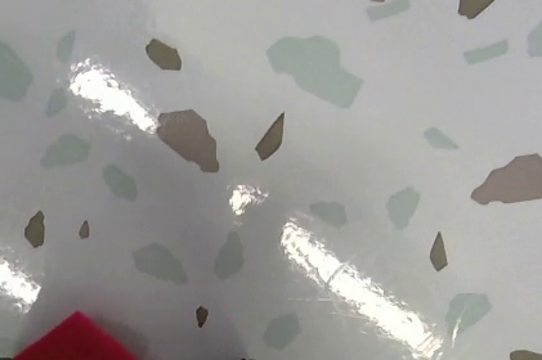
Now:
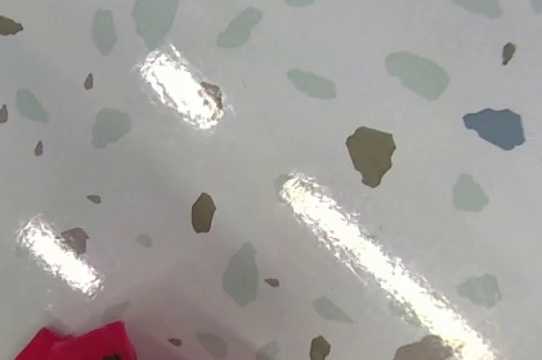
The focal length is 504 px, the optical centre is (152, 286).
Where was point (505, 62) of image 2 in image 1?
[200, 324]
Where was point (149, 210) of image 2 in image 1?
out of view
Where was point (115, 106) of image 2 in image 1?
out of view
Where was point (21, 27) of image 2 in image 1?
out of view
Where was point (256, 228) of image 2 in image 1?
out of view
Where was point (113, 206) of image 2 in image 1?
out of view
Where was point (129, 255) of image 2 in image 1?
out of view
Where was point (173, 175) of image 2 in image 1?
out of view
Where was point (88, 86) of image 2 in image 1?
out of view
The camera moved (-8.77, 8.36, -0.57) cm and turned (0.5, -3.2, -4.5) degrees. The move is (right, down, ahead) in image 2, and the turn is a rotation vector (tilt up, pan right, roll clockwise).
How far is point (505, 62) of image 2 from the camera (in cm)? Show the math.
Match in image 1: (200, 324)
Lens distortion: small
Without the rotation = (200, 324) rotated by (-0.5, 3.2, 4.5) degrees = (225, 333)
Shift in x = 225 - 505 = -280 px
Pixels from centre = 225 - 152 = 73 px
Depth = (focal length * move right - pixels from centre * move ahead) / shift = (504 * (-8.77) - 73 * (-0.57)) / (-280) = (-4420.08 - (-41.61)) / (-280) = -4378.47 / (-280) = 15.6 cm
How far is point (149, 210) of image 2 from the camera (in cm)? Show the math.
Match in image 1: out of view, so can't triangulate
Estimated depth: about 17.9 cm
